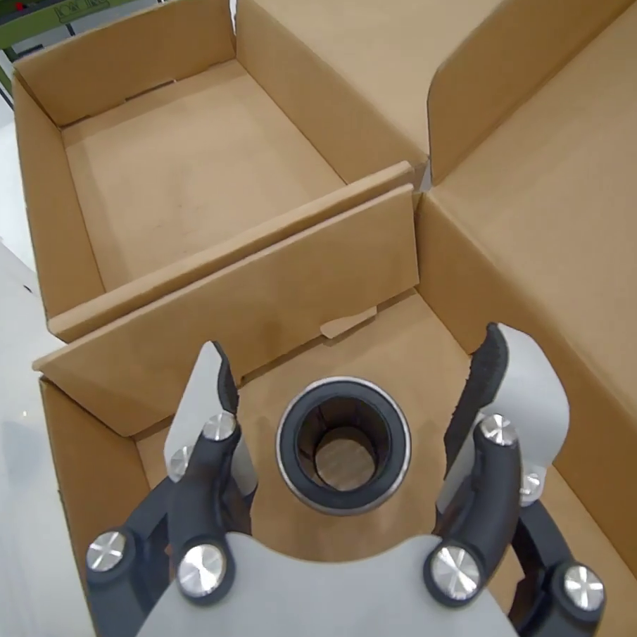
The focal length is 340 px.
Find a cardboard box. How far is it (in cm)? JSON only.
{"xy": [162, 164], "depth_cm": 28.9}
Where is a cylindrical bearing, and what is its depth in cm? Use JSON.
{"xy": [350, 414], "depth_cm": 15.1}
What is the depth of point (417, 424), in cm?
18.8
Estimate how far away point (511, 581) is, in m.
0.15
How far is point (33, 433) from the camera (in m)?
0.13
